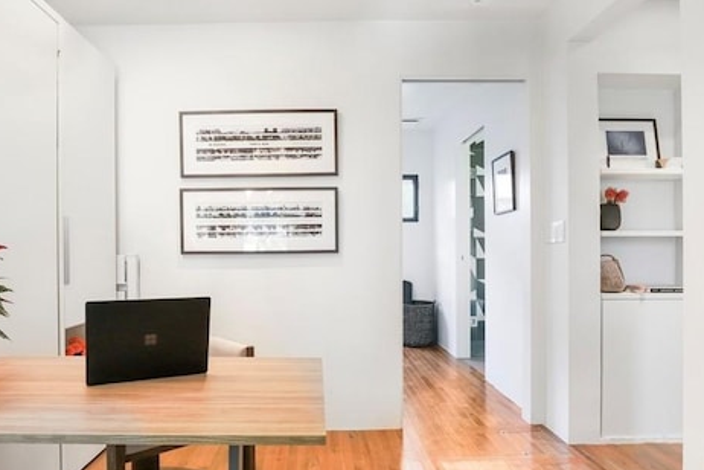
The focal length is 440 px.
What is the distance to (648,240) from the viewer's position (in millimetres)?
3009

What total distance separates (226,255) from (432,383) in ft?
7.24

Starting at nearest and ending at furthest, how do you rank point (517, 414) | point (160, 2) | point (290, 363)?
point (290, 363) < point (160, 2) < point (517, 414)

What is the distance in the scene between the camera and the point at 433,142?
18.5 ft

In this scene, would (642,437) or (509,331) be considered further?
(509,331)

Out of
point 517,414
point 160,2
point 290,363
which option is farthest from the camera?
point 517,414

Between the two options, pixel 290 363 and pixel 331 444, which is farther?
pixel 331 444

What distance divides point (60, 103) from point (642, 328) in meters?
3.53

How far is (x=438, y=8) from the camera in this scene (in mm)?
2875

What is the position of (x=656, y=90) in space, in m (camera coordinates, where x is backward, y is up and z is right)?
(-3.11, 0.95, 2.00)

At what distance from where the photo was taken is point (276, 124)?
292 centimetres

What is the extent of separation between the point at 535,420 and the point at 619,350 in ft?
2.32

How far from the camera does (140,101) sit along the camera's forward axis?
2.87 meters

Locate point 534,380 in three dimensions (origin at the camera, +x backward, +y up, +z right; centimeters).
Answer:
(-299, -98, 120)

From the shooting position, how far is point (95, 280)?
2479 mm

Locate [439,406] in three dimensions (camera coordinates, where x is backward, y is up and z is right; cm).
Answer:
(-335, -131, 66)

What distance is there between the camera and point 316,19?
9.65 ft

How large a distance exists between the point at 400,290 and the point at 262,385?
175cm

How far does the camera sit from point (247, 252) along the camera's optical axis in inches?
115

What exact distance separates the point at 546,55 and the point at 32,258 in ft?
10.5

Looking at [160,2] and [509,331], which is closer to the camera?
[160,2]

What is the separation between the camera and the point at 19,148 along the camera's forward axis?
1842 mm

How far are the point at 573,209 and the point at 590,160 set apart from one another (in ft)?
1.01
